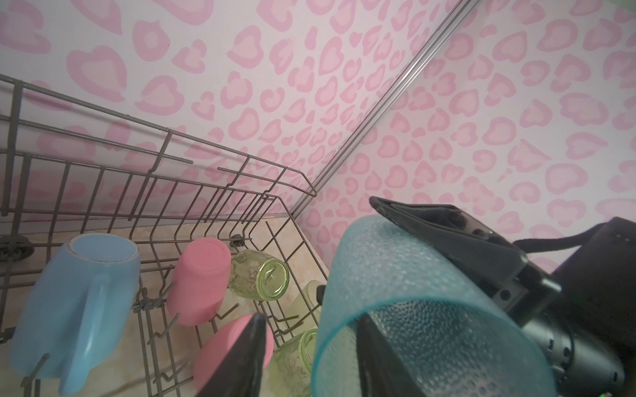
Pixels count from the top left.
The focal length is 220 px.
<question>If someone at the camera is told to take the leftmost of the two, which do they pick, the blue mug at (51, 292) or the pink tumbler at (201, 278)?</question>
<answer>the blue mug</answer>
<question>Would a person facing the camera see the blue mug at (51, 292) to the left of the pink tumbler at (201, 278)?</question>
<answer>no</answer>
